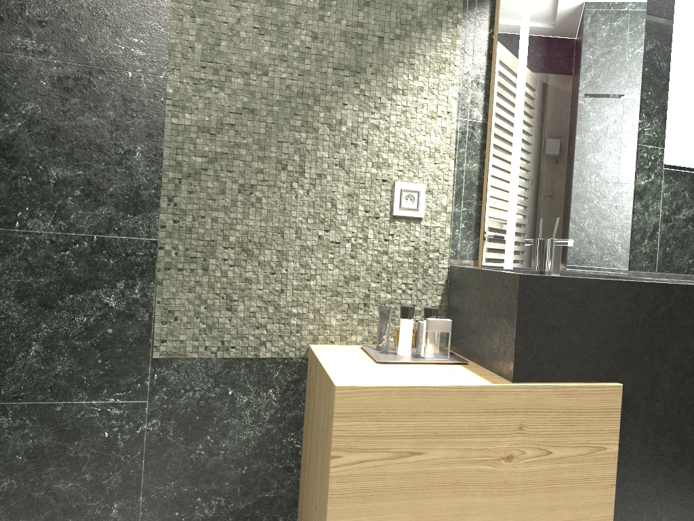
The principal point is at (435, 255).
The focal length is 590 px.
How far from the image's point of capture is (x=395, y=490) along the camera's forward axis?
5.31 feet

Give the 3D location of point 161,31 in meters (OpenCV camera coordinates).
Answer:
(-0.92, -0.75, 1.99)

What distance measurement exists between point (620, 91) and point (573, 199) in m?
0.51

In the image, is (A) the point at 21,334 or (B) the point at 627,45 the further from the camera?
(B) the point at 627,45

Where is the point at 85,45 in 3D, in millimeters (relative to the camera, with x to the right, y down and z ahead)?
(-1136, -684, 1923)

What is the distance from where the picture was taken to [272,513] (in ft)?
7.04

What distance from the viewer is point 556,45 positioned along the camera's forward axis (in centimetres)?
240

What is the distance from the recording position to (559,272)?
234cm

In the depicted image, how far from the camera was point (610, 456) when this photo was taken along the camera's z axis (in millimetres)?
1834

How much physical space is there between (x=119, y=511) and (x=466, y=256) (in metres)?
1.51

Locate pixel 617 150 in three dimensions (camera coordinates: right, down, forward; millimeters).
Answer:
(767, -444, 2506)

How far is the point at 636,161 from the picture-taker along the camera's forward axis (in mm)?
2591

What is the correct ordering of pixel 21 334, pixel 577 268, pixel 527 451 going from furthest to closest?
pixel 577 268, pixel 21 334, pixel 527 451

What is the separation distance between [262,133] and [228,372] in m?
0.85

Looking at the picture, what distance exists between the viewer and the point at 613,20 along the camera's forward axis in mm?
2483

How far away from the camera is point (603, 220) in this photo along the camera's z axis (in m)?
2.49

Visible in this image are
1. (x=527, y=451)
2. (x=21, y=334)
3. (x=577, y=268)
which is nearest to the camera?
(x=527, y=451)

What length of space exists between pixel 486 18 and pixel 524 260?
975 mm

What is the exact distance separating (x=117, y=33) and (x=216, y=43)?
306 mm

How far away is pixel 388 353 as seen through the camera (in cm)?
208

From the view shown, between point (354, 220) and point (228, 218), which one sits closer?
point (228, 218)

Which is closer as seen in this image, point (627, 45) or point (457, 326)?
point (457, 326)

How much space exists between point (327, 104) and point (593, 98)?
1.10m
